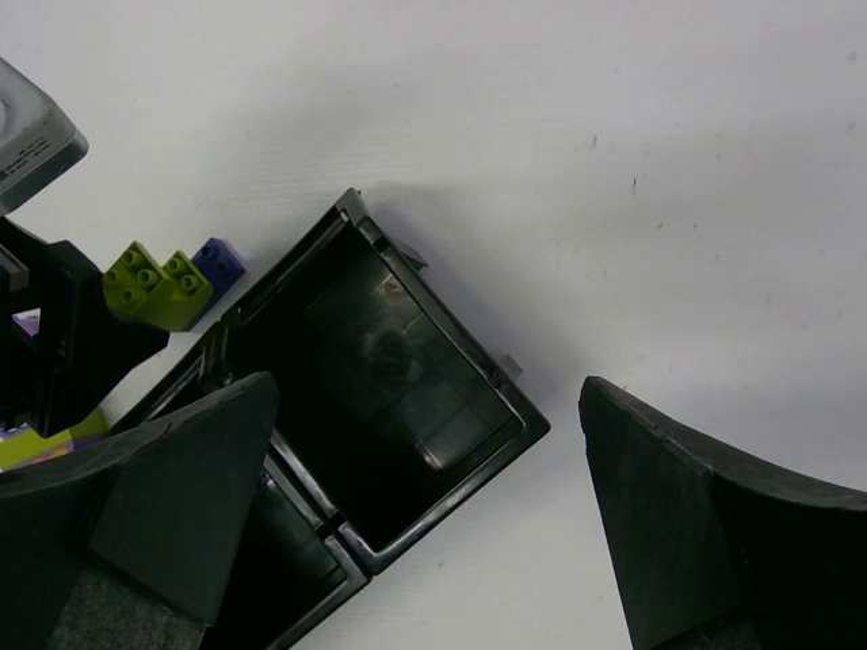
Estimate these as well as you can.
Query: To separate the attached purple lego at <218, 263> from the gripper, is it good advice to move the attached purple lego at <218, 263> toward the camera image's left?
Result: yes
Query: If I tell the robot to shift its gripper rightward in the camera frame, will that help it reach the block at <164, 297>?
Result: no
